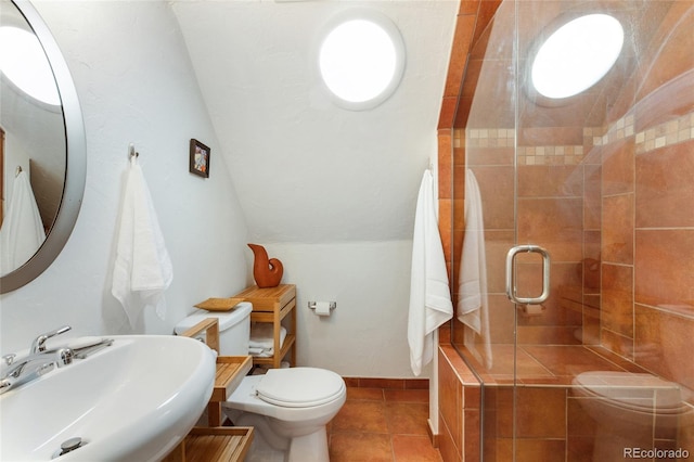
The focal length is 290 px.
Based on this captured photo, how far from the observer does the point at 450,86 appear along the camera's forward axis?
4.74ft

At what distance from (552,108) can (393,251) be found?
1.24 m

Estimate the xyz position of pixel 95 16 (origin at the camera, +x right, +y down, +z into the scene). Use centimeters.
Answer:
(-80, -68, 92)

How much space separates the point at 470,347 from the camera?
4.75 ft

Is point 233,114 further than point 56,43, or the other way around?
point 233,114

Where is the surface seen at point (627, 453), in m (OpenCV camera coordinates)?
(1.07, 0.85, 1.11)

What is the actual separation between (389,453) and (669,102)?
2.02 meters

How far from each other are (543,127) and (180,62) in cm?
168

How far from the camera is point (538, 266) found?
131cm

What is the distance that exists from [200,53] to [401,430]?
7.61ft

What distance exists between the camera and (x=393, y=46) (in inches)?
55.1

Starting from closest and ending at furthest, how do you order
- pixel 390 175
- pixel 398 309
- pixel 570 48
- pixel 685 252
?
1. pixel 685 252
2. pixel 570 48
3. pixel 390 175
4. pixel 398 309

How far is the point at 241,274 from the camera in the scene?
2.07 m

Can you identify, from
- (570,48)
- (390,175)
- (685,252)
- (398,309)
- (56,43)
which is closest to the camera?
(56,43)

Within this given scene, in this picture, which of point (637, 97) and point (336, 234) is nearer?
point (637, 97)

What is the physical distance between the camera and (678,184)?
1121mm

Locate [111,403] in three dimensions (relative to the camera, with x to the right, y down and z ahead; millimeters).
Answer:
(-584, 428, 717)

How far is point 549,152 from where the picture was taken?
4.34ft

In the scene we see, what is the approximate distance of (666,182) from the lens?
1169 millimetres

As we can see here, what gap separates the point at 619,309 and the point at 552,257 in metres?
0.38

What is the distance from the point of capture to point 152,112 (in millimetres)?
1152

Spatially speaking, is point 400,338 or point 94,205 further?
point 400,338

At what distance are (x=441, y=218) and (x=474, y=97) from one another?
624mm
